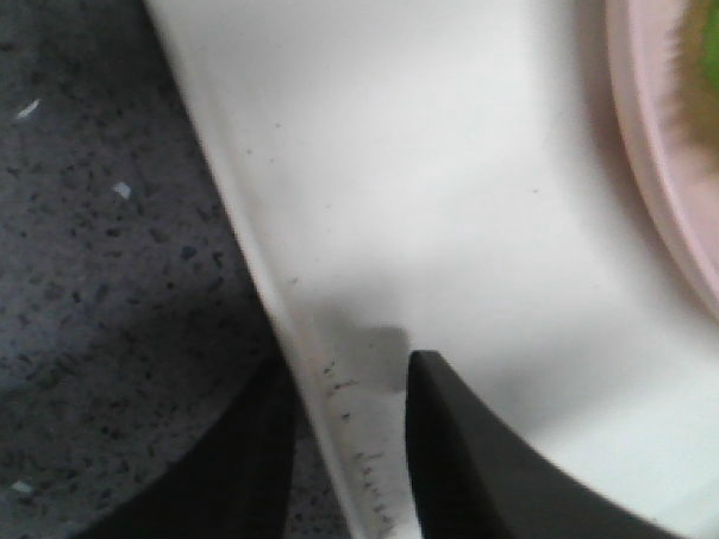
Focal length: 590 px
Nearer to camera: the spot at pixel 127,187, or the spot at pixel 566,142? Use a full sentence. Answer: Checking the spot at pixel 127,187 against the spot at pixel 566,142, the one with less depth is the spot at pixel 127,187.
Nearer to camera: the spot at pixel 242,180, or the spot at pixel 446,472? Use a full sentence. Answer: Checking the spot at pixel 242,180 against the spot at pixel 446,472, the one with less depth is the spot at pixel 446,472.
Nearer to camera: the spot at pixel 633,392, or the spot at pixel 236,280? Use a full sentence. Answer: Checking the spot at pixel 633,392 against the spot at pixel 236,280, the one with less depth is the spot at pixel 236,280.
Determine whether the spot at pixel 451,287 is positioned at a distance of less than 10 centimeters from the camera. Answer yes or no. Answer: no
how far is it the spot at pixel 242,180 to the spot at pixel 633,392
Use a full sentence. Answer: As the crow flies, the spot at pixel 242,180 to the spot at pixel 633,392 is 10.8 centimeters.
